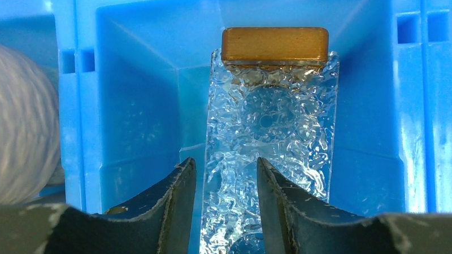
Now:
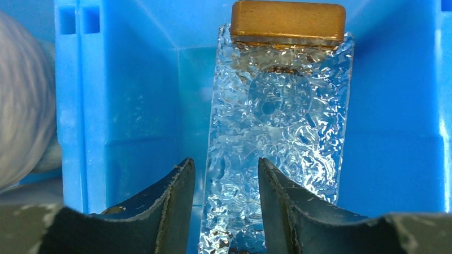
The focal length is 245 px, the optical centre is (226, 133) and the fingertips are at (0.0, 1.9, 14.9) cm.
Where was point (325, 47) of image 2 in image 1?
[312, 66]
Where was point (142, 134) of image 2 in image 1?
[140, 153]
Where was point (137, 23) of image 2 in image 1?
[132, 55]
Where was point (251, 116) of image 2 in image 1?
[245, 133]
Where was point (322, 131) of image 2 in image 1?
[311, 146]
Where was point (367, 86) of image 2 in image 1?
[348, 106]
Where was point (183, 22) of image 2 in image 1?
[178, 47]
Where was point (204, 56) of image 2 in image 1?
[204, 75]
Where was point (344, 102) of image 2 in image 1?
[331, 117]
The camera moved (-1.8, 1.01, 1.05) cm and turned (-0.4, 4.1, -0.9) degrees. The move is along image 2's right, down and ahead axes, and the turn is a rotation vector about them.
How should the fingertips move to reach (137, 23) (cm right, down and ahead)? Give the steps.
Match in image 1: (132, 55)
Lens distortion: small
Corrected for the turn = (132, 55) rotated by (0.4, -4.1, 0.9) degrees = (112, 49)
Disparity in y = 49 − 23 = 26 px
Pixels from centre = 49 − 133 = -84 px
Depth = (focal length × move down − pixels from centre × move ahead) / disparity = (245 × 1.01 − (-84) × 1.05) / 26 = (247.45 − (-88.2)) / 26 = 335.65 / 26 = 12.9 cm
Right of the camera = (x − centre x) × depth / focal length = (137 − 226) × 12.9 / 245 = -4.7 cm
Down from the camera = (y − centre y) × depth / focal length = (23 − 133) × 12.9 / 245 = -5.8 cm
Offset = (right, down, depth) − fingertips = (-4.7, -5.8, 12.9) − (0.0, 1.9, 14.9) = (-4.7, -7.7, -2.0) cm
Between the fingers? no
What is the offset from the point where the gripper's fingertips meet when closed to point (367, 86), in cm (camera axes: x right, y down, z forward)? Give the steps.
Match in image 1: (348, 106)
Lens distortion: small
Corrected for the turn = (348, 106) rotated by (0.4, -4.1, 0.9) degrees = (327, 107)
Disparity in x = 327 − 367 = -40 px
Pixels from centre = 327 − 226 = 101 px
Depth = (focal length × move right − pixels from centre × move ahead) / disparity = (245 × (-1.8) − 101 × 1.05) / (-40) = (-441 − 106.05) / (-40) = -547.05 / (-40) = 13.7 cm
Right of the camera = (x − centre x) × depth / focal length = (367 − 226) × 13.7 / 245 = 7.9 cm
Down from the camera = (y − centre y) × depth / focal length = (86 − 133) × 13.7 / 245 = -2.6 cm
Offset = (right, down, depth) − fingertips = (7.9, -2.6, 13.7) − (0.0, 1.9, 14.9) = (7.9, -4.5, -1.2) cm
Between the fingers? no
